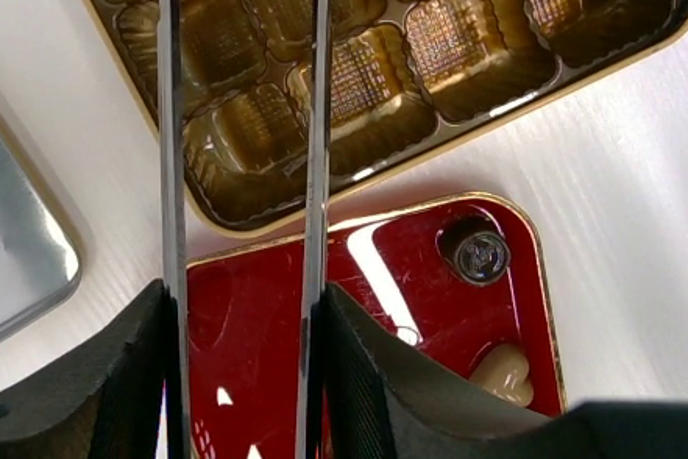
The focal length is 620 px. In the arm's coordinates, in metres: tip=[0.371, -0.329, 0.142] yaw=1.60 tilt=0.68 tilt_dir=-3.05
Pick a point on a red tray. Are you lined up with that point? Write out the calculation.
Red tray: at (386, 259)
Where the gripper would land, going straight down: (255, 236)
Error right in the picture ≈ 0.055 m
Error up in the picture ≈ -0.022 m
Picture right, in the arm's axes = (cos(yaw), sin(yaw)) = (cos(1.60), sin(1.60)) = (-0.029, 1.000)
Picture up, in the arm's axes = (-sin(yaw), cos(yaw)) = (-1.000, -0.029)
Move = error right × picture right + error up × picture up = 0.055 × (-0.029, 1.000) + (-0.022) × (-1.000, -0.029) = (0.020, 0.056) m
Goal = tip + move = (0.371, -0.329) + (0.020, 0.056) = (0.391, -0.273) m
Length of the move = √(0.020² + 0.056²) = 0.059 m
Lined up (within 0.02 m)? 0.059 ≥ 0.02, so no
